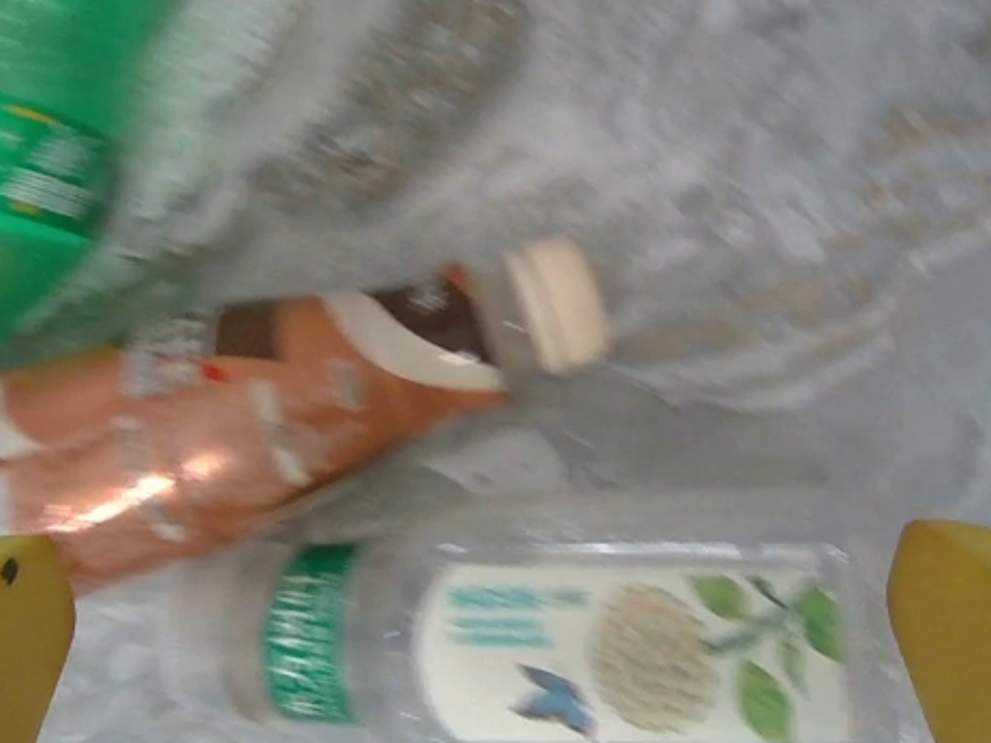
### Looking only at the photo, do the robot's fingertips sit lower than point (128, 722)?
No.

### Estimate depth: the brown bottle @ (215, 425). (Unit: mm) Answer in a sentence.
The z-distance from the camera to the brown bottle @ (215, 425) is 184 millimeters.

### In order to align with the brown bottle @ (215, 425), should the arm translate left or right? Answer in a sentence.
For alignment with the brown bottle @ (215, 425), the direction of travel is left.

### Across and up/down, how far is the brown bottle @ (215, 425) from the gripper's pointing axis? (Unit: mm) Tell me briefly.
You'd move 57 millimeters to the left and 41 millimeters down.

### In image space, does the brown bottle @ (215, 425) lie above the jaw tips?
Yes.

